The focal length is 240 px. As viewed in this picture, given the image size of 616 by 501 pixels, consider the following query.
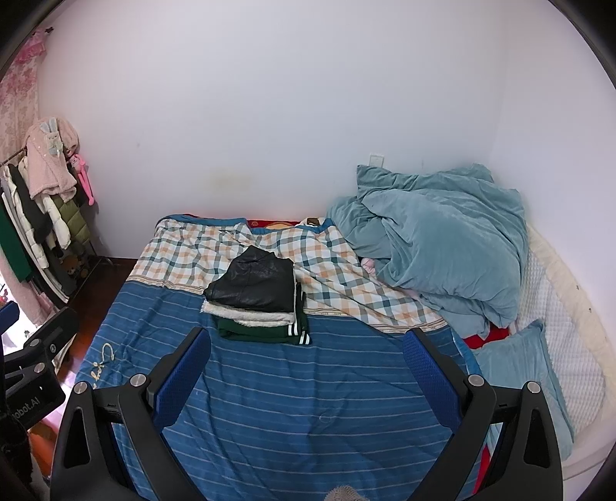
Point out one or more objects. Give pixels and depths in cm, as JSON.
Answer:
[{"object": "crumpled teal duvet", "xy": [442, 251], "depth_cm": 77.9}]

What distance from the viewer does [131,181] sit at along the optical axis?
1.208 m

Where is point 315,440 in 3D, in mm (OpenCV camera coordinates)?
(24, 541, 557)

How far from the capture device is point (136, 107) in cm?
89.8

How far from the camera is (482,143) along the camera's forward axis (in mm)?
1029

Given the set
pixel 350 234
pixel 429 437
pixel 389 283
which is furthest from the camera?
pixel 350 234

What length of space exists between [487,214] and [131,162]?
80.94 inches

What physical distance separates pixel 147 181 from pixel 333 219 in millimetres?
1225

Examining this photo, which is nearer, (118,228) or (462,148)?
(462,148)

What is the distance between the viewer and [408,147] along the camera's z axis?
44.30 inches

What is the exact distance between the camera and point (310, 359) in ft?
2.574

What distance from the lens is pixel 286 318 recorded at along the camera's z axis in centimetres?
81.0

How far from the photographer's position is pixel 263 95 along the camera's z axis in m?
0.965

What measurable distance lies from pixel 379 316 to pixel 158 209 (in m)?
1.502

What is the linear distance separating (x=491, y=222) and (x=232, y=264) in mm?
1125

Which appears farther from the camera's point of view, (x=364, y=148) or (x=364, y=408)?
(x=364, y=148)

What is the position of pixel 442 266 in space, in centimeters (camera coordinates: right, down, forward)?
(50.2, 2.3, 78.1)

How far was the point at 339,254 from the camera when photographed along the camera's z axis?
1.121m
